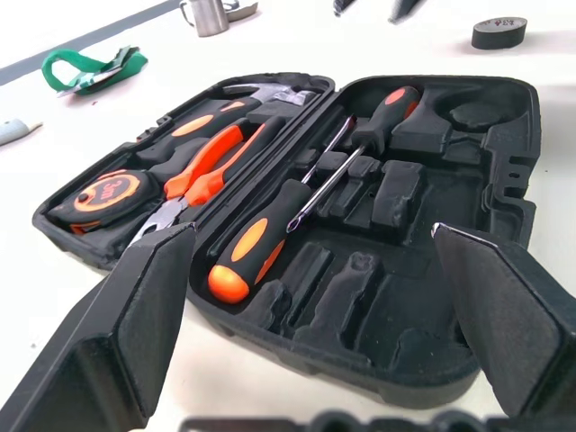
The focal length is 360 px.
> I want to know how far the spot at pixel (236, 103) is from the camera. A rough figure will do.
311 mm
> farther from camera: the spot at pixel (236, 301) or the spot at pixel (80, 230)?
the spot at pixel (80, 230)
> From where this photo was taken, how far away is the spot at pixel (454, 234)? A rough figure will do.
91 mm
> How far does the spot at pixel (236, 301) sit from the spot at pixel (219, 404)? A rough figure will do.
43 mm
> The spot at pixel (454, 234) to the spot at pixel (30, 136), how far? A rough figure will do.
531 mm
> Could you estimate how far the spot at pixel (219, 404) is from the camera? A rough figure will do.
142 mm
